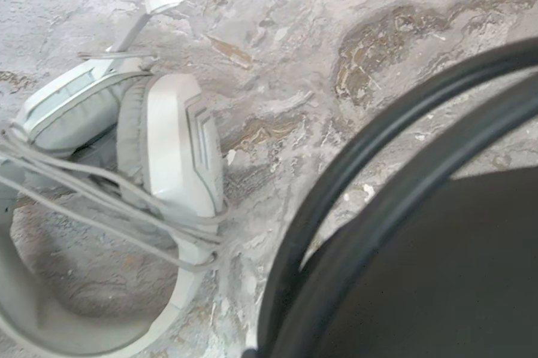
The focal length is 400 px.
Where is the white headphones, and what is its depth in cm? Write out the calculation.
Location: (109, 109)
Opposite edges: (36, 92), (197, 289)
Apparent span = √((197 - 36)² + (289 - 92)²) = 254 px
Real span ≈ 16.5 cm
Distance = focal length · real span / apparent span = 400 · 16.5 / 254 = 26.0 cm
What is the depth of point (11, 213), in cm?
32.4
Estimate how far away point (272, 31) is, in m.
0.374
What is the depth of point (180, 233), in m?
0.251
